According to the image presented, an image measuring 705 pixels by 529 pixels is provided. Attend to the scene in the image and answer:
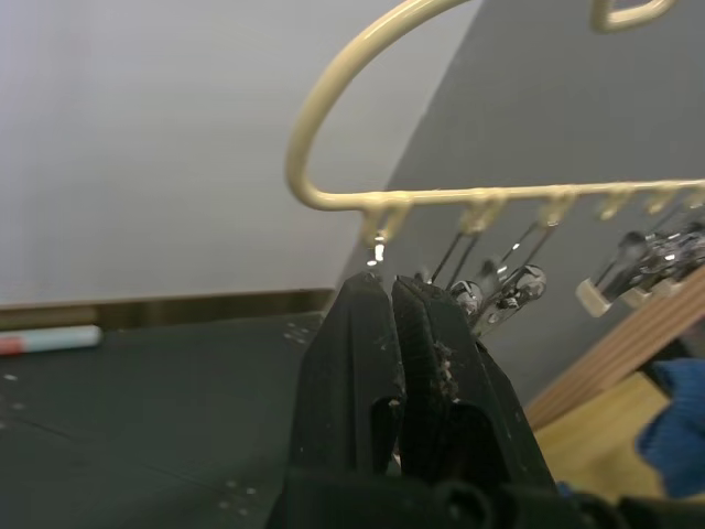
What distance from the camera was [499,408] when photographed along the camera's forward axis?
0.06m

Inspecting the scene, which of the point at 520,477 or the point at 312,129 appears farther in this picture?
the point at 312,129

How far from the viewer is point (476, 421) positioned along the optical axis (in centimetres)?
6.3

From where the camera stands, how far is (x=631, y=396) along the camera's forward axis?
17.77 inches

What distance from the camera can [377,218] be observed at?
4.78 inches

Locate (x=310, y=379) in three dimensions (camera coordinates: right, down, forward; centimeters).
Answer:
(-0.7, 1.8, 6.8)

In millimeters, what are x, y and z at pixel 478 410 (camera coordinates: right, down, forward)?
(18, 21, 63)

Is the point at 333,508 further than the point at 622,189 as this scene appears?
No

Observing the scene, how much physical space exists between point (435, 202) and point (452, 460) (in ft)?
0.27

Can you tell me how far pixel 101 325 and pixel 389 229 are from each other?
3.216ft

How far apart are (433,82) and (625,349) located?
2.229 ft

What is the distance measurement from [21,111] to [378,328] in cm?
77.3

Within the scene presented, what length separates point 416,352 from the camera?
74 mm

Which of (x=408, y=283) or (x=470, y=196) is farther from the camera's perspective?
(x=470, y=196)

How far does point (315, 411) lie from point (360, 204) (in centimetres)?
6.8

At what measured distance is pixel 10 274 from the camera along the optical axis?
76.0 centimetres

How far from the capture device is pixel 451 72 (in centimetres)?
91.8

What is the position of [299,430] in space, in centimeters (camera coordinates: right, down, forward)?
(-0.8, 2.4, 6.1)

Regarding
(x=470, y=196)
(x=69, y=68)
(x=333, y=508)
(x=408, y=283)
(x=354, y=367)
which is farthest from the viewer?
(x=69, y=68)

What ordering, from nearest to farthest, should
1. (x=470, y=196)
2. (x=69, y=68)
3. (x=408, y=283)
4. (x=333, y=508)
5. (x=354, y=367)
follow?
(x=333, y=508) < (x=354, y=367) < (x=408, y=283) < (x=470, y=196) < (x=69, y=68)

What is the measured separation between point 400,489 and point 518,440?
2.2 centimetres

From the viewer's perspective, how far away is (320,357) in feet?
0.23

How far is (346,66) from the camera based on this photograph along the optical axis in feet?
0.31
